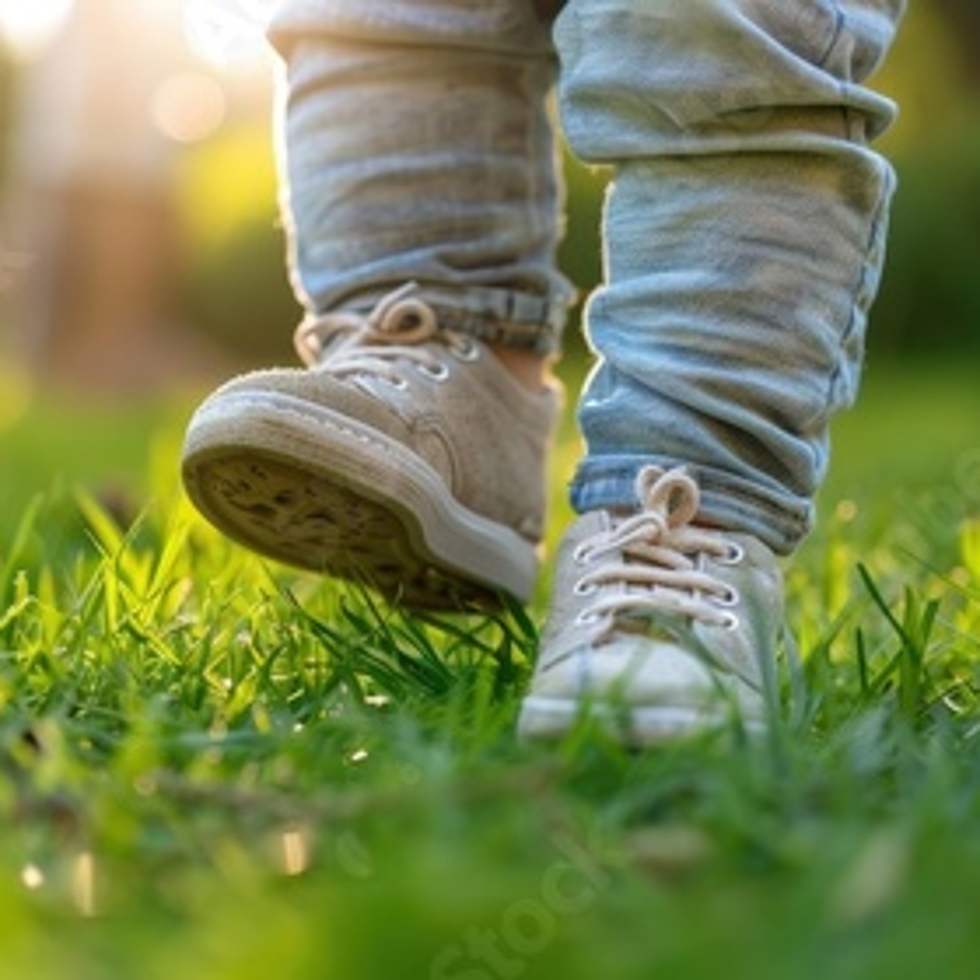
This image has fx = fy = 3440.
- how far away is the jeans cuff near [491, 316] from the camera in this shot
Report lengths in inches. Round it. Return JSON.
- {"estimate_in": 50}
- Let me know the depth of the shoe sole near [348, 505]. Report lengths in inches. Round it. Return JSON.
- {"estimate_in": 46}
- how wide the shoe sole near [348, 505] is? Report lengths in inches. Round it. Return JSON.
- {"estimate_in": 2}
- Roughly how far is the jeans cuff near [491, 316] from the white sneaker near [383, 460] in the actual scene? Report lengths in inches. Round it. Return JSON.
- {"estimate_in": 5}
